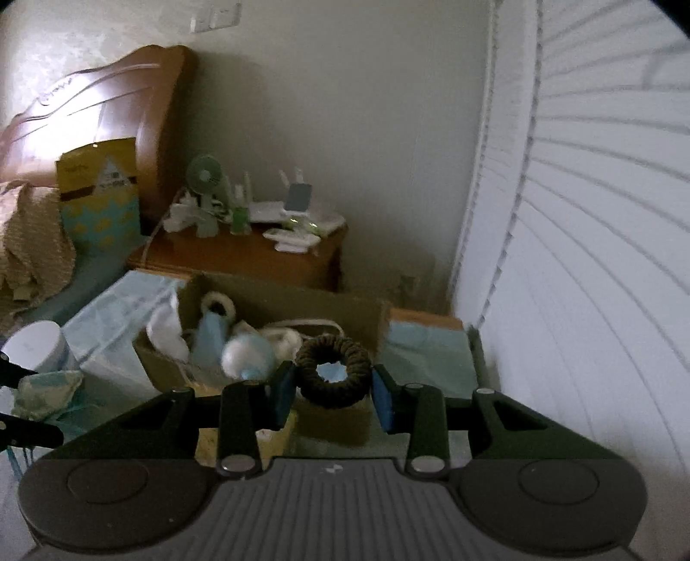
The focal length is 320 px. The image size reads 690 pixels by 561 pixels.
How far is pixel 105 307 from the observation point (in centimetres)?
40.3

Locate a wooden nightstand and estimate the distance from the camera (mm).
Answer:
(241, 255), 700 mm

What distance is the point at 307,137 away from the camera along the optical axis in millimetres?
843

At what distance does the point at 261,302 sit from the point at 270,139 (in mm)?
695

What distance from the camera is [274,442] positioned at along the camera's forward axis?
0.195 metres

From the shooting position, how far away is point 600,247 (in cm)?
16.0

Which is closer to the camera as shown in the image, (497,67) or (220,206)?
(497,67)

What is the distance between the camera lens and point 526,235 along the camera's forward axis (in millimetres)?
301

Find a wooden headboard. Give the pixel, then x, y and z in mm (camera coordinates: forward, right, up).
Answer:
(107,104), at (764, -799, 666)

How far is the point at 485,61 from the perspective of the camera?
0.612m

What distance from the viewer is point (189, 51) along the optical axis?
2.249ft

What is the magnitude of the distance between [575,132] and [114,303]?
1.998ft

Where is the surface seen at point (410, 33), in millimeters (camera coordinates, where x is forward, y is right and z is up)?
(631, 199, 694)

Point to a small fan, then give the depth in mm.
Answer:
(204, 175), 727 mm

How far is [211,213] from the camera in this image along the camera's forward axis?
0.776m

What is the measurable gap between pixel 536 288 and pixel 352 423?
207mm

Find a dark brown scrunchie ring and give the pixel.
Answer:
(334, 371)

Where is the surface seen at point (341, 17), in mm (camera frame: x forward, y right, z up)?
(643, 15, 766)

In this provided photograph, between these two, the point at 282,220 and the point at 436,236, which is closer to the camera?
the point at 282,220

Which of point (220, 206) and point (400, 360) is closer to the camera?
point (400, 360)

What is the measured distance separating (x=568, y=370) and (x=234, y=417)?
8.63 inches

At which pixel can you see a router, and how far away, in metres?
(297,203), 0.718 metres
